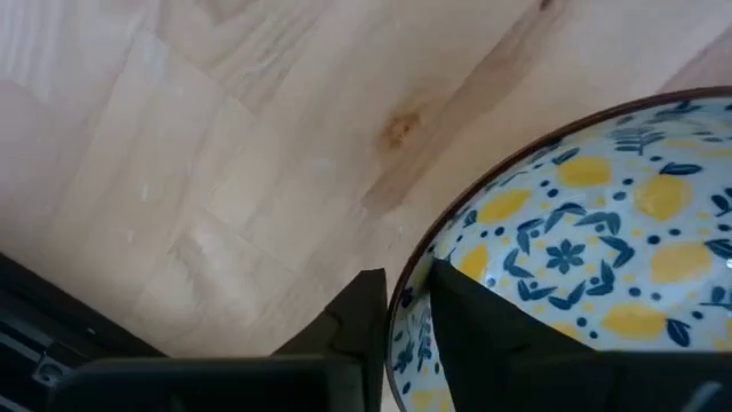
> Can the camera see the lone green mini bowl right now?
no
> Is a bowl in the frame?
yes
